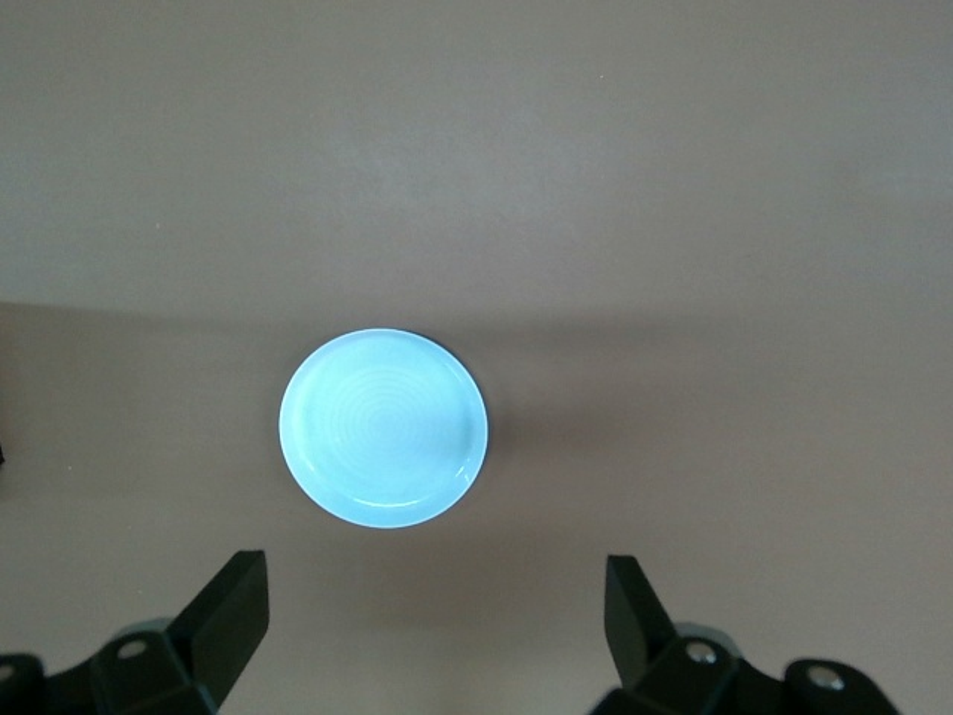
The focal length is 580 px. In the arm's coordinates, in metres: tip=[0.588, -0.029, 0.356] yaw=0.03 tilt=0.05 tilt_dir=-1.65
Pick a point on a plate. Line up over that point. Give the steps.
Plate: pixel (381, 423)
Going straight down, the gripper lands at: (466, 361)
Error right in the image ≈ -0.078 m
Error up in the image ≈ -0.057 m
Image right, in the arm's axes = (cos(yaw), sin(yaw)) = (cos(0.03), sin(0.03)) = (1.000, 0.030)
Image up, in the arm's axes = (-sin(yaw), cos(yaw)) = (-0.030, 1.000)
Move = error right · image right + error up · image up = -0.078 · (1.000, 0.030) + (-0.057) · (-0.030, 1.000) = (-0.076, -0.059) m
New position = tip + move = (0.588, -0.029) + (-0.076, -0.059) = (0.512, -0.088) m
Distance to move = √((-0.076)² + (-0.059)²) = 0.096 m
Lined up before moving (within 0.02 m)? 0.096 ≥ 0.02, so no
